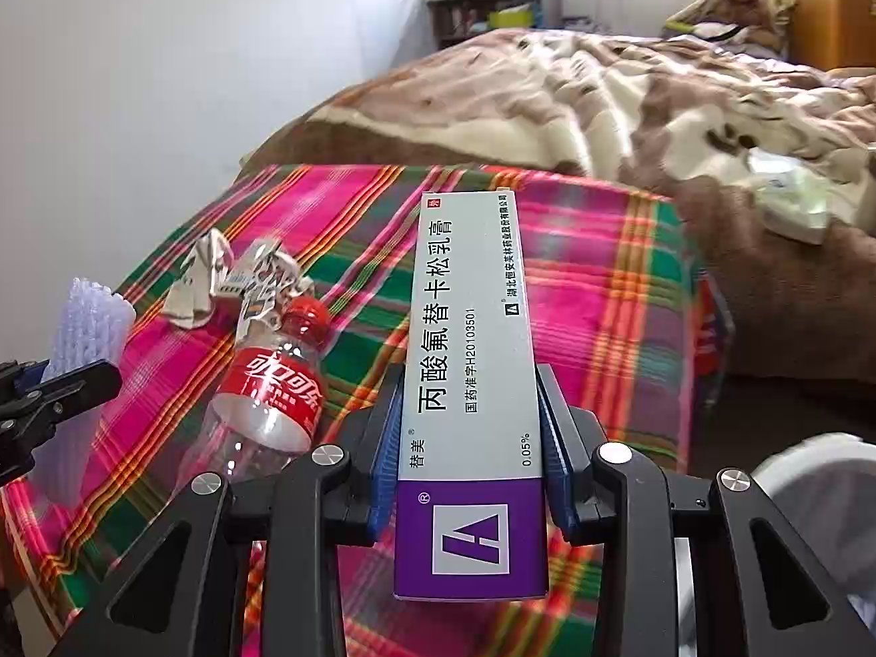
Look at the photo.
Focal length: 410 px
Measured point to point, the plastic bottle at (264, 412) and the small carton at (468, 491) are 14 cm apart.
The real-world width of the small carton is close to 3 cm.
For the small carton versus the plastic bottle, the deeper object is the plastic bottle.
